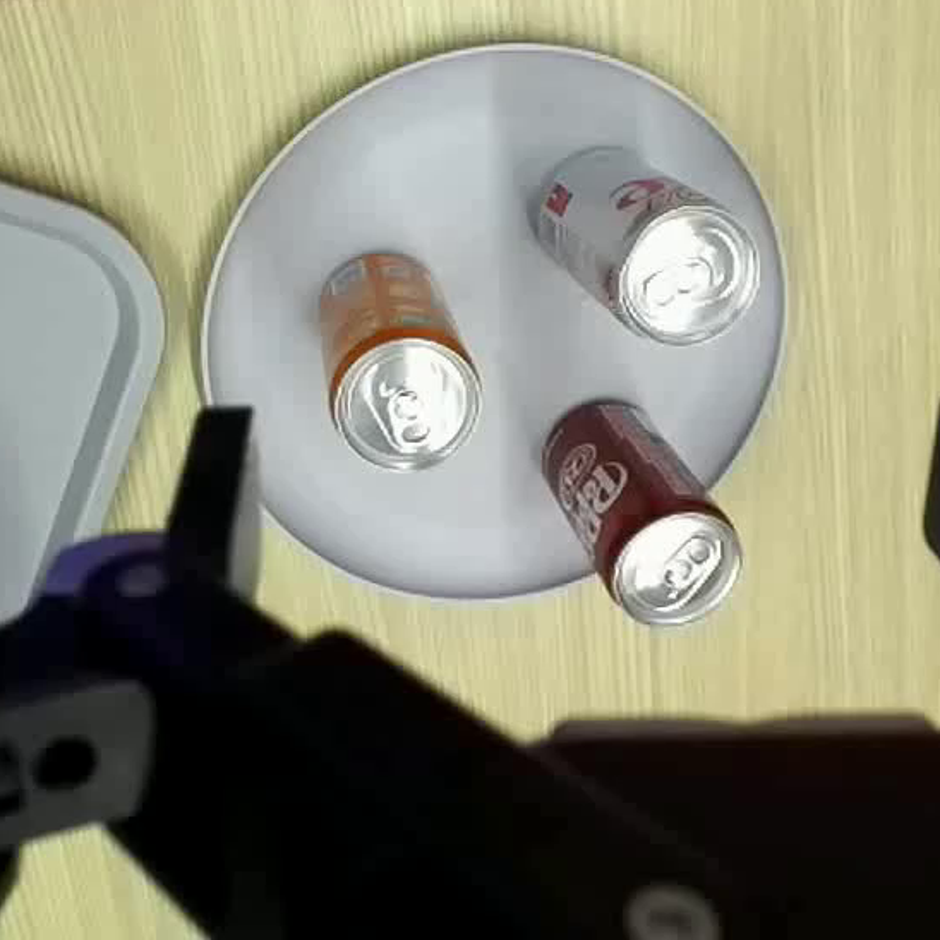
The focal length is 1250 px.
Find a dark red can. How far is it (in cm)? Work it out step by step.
Location: (616, 477)
Opposite edges: (570, 410), (705, 612)
Size in pixels = sqrt((705 - 570)**2 + (612 - 410)**2) = 243 px
Real size ~ 11.0 cm
Distance = focal length * real size / size in pixels = 1250 * 11.0 / 243 = 56.6 cm
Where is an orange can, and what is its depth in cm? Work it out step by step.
Location: (383, 313)
Opposite edges: (326, 367), (468, 354)
Size in pixels = sqrt((468 - 326)**2 + (367 - 354)**2) = 143 px
Real size ~ 5.2 cm
Distance = focal length * real size / size in pixels = 1250 * 5.2 / 143 = 45.5 cm
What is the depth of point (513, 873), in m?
0.073
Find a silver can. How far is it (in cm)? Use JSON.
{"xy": [597, 213], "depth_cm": 48.7}
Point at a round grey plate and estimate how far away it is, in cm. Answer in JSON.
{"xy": [436, 108], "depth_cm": 52.9}
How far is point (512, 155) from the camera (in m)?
0.540
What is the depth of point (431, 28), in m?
0.521
